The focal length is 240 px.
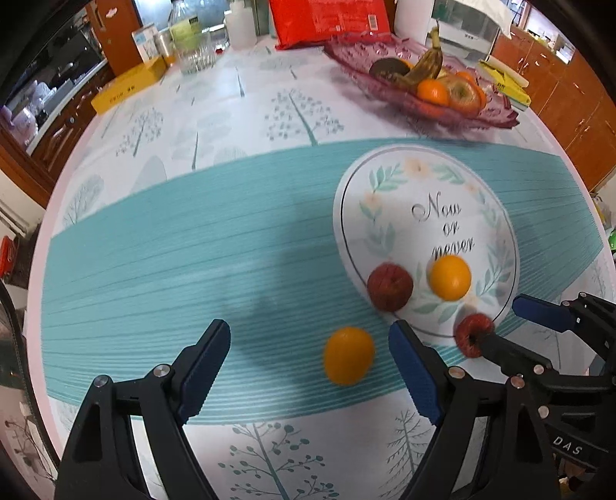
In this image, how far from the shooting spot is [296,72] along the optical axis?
286mm

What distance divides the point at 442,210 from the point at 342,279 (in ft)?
0.392

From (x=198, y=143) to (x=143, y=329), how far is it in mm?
206

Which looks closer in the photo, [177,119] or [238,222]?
[238,222]

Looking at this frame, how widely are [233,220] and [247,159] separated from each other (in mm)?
71

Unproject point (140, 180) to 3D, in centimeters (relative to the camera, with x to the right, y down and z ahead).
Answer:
(-19.3, -9.3, 21.5)

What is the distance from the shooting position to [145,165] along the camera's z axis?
22.3 centimetres

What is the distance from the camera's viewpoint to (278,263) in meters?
0.177

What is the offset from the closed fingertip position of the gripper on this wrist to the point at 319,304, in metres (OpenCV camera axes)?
(0.010, -0.004, 0.036)

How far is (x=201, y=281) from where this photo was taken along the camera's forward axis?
173 mm

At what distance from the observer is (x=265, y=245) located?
0.183m

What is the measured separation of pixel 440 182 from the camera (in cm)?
20.5

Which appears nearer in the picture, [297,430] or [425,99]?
[297,430]

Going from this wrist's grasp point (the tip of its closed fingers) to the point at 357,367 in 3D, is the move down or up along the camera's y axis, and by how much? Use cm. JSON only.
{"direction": "down", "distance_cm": 2.7}

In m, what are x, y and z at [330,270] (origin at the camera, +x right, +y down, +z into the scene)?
(0.018, 0.007, 0.175)

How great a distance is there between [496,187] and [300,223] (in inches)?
9.49

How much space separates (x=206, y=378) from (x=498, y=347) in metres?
0.160

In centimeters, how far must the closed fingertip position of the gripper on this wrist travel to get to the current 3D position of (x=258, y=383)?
6.3

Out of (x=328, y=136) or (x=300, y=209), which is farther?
(x=328, y=136)

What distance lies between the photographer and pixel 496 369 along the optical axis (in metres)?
0.140

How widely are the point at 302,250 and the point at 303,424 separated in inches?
5.09

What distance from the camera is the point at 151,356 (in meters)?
0.151

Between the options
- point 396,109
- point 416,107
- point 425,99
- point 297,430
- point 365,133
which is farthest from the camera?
point 396,109

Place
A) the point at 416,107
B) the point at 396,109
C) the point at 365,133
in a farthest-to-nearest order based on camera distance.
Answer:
the point at 396,109 → the point at 365,133 → the point at 416,107

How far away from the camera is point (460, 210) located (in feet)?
0.635

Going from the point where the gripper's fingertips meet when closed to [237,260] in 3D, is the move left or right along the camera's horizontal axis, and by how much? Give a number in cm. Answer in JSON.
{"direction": "left", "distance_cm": 5.3}

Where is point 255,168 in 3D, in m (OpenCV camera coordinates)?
(-0.049, -0.088, 0.211)
